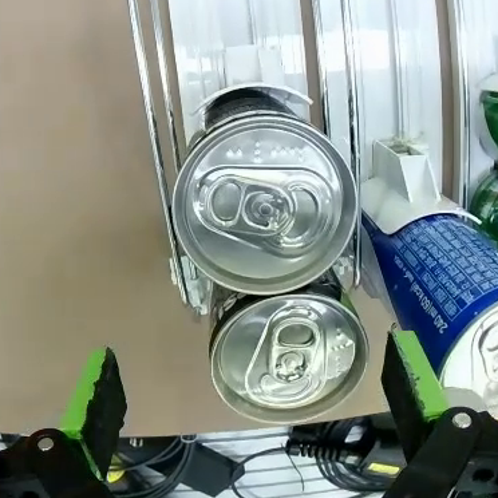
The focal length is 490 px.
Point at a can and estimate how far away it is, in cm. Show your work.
Location: (264, 192)
Endpoints: (205, 272), (314, 127)
Span in the image = √((314 − 205)² + (272 − 127)²) = 181 px
Physical span ≈ 5.1 cm
Distance from the camera = focal length × physical span / span in the image = 490 × 5.1 / 181 = 13.8 cm
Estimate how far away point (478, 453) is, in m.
0.091
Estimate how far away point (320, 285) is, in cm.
15.0
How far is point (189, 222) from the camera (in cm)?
13.6
